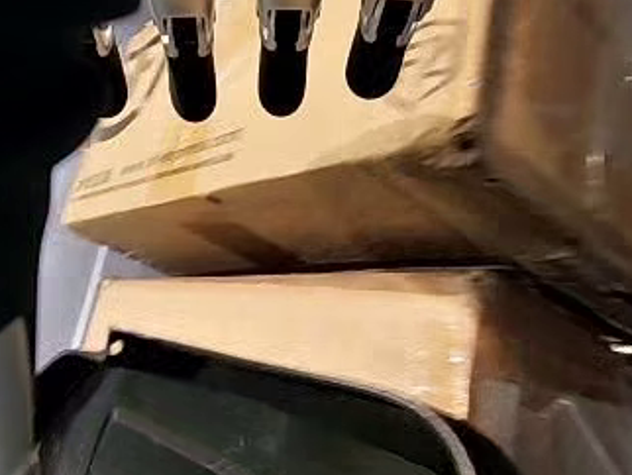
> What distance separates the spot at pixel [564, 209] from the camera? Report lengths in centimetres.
20.3 centimeters.
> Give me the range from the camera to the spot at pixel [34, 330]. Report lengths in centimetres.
6.9 centimeters.
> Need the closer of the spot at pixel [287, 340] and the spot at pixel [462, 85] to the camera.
The spot at pixel [462, 85].
